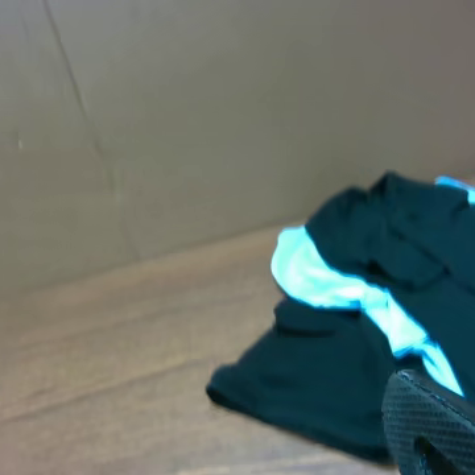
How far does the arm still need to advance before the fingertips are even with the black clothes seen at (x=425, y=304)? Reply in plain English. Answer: To be level with the black clothes seen at (x=425, y=304), the gripper must still advance 21.3cm.
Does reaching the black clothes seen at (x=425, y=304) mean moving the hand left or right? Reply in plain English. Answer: The black clothes seen at (x=425, y=304) lies to the gripper's right.
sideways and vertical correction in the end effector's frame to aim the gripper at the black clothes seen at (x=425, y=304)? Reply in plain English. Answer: The alignment correction needed for the black clothes seen at (x=425, y=304) in the gripper's frame is 19.0cm to the right and 11.8cm down.
